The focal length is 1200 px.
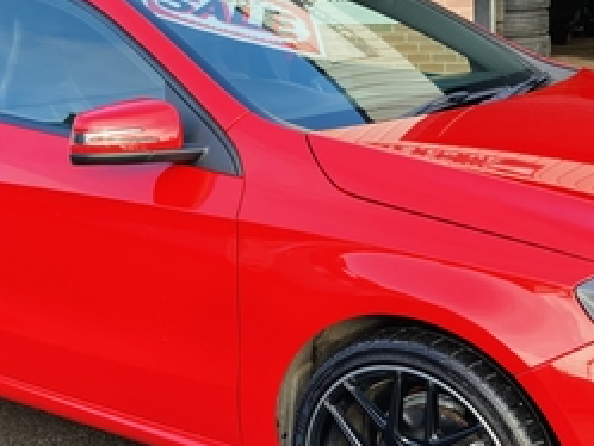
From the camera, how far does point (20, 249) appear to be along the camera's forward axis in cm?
359

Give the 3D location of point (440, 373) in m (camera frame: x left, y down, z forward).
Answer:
(-0.33, 0.35, 2.74)

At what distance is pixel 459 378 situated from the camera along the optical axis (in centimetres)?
271

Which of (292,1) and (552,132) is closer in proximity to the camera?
(552,132)

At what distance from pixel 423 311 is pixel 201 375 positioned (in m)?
0.77

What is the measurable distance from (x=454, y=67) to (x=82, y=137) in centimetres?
137

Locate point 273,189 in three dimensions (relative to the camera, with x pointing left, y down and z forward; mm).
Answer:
(60, -83, 3043)

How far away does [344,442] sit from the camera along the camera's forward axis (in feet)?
9.89

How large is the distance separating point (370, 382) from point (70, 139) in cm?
117

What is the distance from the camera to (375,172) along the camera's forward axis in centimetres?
294

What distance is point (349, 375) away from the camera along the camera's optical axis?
9.56 feet

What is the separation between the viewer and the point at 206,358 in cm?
322

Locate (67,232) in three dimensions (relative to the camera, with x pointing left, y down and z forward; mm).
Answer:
(655, 29, 3452)

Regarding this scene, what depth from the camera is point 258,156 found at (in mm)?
3104

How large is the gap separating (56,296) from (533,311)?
1547 millimetres

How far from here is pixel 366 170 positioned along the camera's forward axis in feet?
9.67

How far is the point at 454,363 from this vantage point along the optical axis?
2.71 metres

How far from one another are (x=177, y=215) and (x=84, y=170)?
0.37m

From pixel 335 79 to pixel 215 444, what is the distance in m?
1.10

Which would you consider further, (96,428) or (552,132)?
(96,428)

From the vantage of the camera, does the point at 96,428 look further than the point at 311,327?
Yes
